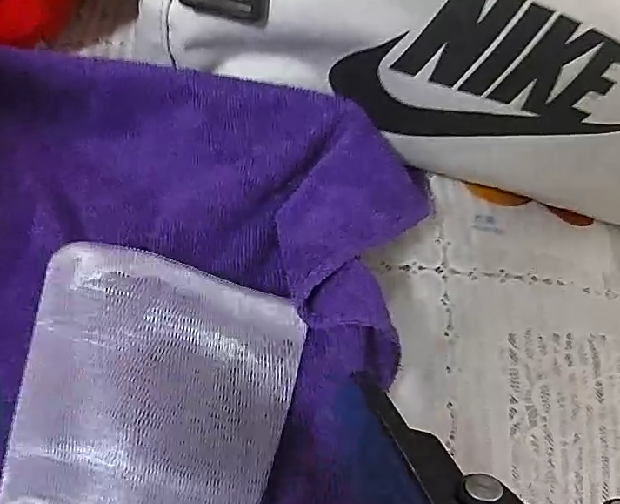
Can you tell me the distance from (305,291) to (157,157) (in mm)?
83

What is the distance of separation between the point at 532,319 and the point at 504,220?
47 millimetres

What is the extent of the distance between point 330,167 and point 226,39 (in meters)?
0.061

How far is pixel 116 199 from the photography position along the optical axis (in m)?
0.195

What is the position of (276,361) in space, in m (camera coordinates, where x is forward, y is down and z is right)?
(0.166, 0.034, -0.010)

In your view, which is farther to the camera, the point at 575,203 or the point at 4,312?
the point at 575,203

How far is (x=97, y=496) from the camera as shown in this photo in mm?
141

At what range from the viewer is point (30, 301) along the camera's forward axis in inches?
6.78

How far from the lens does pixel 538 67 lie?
175 mm

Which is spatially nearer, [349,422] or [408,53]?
[349,422]

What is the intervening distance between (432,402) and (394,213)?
0.228 feet

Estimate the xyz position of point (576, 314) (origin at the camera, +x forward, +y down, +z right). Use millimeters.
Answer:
(221, 28, 123)

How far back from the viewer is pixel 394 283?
21.0 cm

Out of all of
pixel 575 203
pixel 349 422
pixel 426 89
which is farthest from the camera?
pixel 575 203

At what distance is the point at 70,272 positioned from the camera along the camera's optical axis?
0.167m

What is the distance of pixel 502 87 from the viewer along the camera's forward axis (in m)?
0.181

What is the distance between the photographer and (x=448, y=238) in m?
0.225

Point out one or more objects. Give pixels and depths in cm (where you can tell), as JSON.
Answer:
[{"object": "white mesh drawstring pouch", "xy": [150, 411]}, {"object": "fruit-print tablecloth", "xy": [593, 367], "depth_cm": 21.0}]
